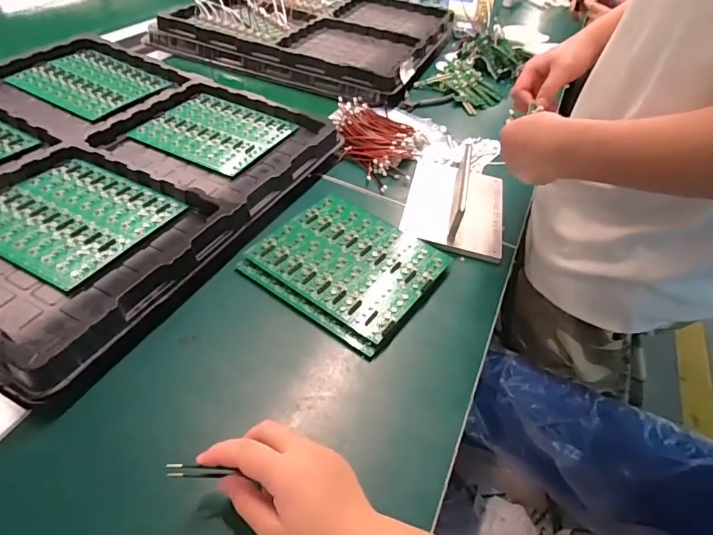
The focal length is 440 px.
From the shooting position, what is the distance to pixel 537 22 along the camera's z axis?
5.117ft

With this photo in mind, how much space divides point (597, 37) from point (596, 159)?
245 millimetres

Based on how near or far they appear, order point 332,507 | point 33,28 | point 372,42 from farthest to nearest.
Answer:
point 33,28 → point 372,42 → point 332,507

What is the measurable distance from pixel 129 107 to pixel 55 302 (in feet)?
1.311

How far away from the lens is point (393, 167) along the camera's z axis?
0.708 meters

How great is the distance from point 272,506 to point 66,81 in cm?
76.1

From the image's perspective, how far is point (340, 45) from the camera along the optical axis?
3.287ft

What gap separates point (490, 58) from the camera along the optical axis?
1.056 metres

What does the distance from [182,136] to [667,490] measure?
86.7 cm

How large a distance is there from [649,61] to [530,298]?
1.038ft

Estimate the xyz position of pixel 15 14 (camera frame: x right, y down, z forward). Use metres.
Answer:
(-1.014, -0.752, 1.286)

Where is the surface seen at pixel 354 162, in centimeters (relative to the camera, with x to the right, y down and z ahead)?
(-0.4, -16.9, 71.0)

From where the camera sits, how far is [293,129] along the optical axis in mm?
707

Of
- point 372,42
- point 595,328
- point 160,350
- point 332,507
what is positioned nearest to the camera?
point 332,507

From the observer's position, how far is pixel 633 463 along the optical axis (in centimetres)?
63.1

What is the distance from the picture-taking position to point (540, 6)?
155.5cm

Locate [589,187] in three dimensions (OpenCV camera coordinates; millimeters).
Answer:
(283, -98, 551)

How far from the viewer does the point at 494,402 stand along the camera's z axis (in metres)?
0.703

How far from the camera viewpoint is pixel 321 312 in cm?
48.8

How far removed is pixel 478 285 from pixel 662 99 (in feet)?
0.860

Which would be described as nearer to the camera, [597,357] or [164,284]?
[164,284]

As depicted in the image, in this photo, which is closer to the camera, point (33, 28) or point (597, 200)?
point (597, 200)

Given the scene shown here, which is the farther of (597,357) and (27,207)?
(597,357)
